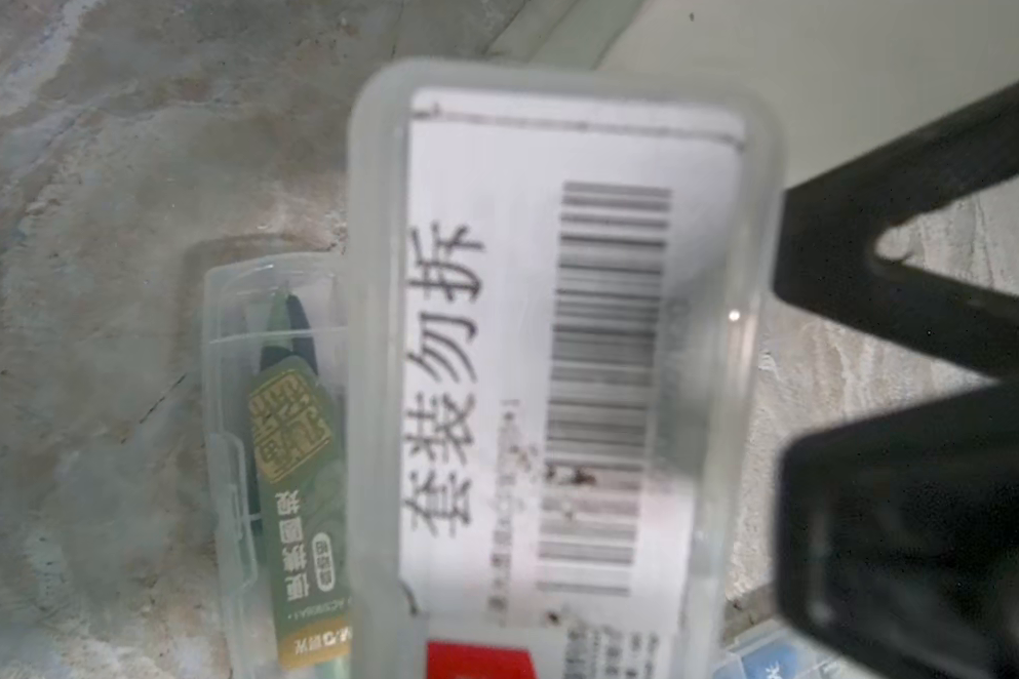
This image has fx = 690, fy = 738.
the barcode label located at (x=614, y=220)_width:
0.011 m.
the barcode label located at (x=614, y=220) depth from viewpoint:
0.068 m.
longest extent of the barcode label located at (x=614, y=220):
0.043 m.
